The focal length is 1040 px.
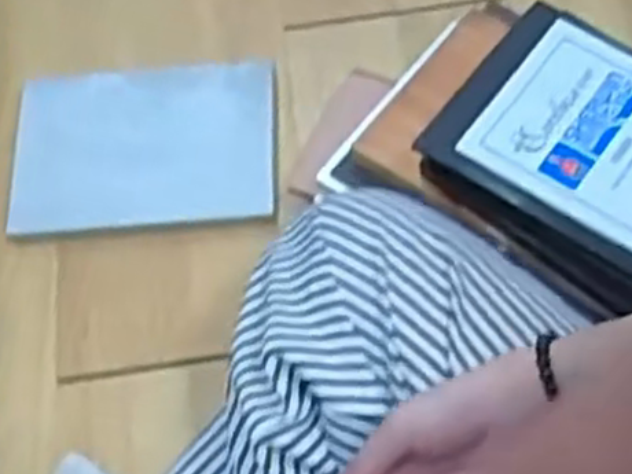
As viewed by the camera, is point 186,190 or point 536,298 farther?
point 186,190

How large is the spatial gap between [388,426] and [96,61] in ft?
1.73

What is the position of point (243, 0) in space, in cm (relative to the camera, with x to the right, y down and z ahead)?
(-6.3, -20.9, 95.2)

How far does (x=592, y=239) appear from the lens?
64.2 centimetres

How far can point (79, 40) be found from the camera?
3.143ft

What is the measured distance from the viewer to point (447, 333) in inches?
23.65

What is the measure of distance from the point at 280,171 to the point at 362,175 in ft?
0.30

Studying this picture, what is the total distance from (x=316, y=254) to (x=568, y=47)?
0.754ft

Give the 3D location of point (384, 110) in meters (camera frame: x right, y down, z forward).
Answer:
(0.049, -0.091, 0.758)

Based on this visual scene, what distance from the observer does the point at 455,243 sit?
25.57 inches

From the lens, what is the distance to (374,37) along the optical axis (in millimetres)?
922

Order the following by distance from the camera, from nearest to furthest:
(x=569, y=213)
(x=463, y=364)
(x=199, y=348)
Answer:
1. (x=463, y=364)
2. (x=569, y=213)
3. (x=199, y=348)

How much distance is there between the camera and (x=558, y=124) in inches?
27.07

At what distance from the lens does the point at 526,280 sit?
0.64 metres

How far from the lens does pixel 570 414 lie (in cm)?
52.7

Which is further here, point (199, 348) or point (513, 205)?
point (199, 348)

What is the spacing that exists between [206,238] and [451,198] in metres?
0.21

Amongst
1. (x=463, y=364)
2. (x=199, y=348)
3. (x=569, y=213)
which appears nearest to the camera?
(x=463, y=364)

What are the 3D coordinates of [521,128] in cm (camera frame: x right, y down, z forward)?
(13.6, -7.2, 68.6)

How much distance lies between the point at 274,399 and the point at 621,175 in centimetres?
26.4

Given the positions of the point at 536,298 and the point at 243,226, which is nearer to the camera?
the point at 536,298

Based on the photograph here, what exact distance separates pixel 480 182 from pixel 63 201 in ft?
1.13

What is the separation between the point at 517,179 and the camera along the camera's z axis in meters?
0.67
